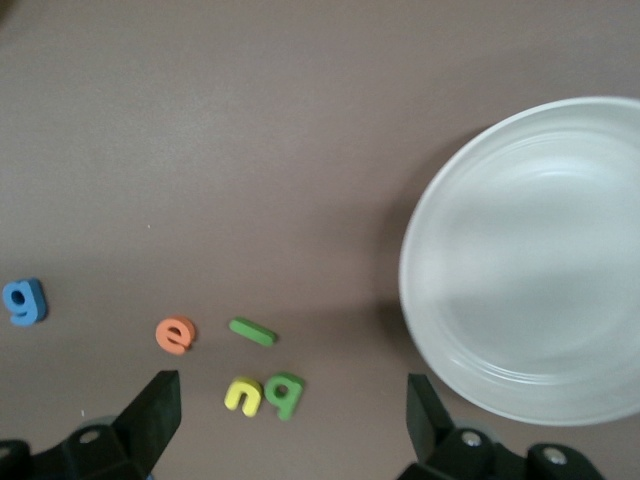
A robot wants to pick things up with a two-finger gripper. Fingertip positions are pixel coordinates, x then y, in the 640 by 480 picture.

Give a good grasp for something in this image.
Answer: [[153, 309], [201, 356]]

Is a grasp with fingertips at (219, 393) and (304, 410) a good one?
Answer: Yes

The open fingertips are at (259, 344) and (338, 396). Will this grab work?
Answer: No

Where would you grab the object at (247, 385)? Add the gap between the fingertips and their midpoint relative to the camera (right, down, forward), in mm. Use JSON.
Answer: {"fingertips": [[206, 384], [323, 399]], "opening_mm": 87, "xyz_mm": [-42, 110, 281]}

